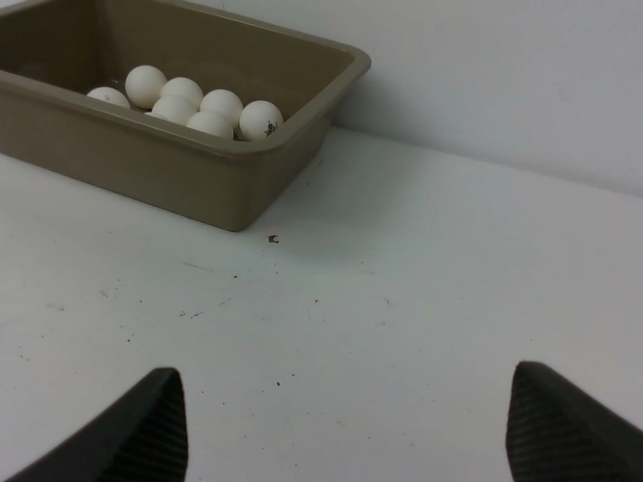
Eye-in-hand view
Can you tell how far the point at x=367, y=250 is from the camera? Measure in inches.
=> about 18.3 inches
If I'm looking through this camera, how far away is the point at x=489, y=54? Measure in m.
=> about 0.546 meters
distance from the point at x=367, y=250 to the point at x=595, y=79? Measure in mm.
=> about 261 millimeters
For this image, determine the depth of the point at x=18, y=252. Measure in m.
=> about 0.427 meters
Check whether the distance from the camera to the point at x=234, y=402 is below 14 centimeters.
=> no
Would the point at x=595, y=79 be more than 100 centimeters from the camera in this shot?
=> no
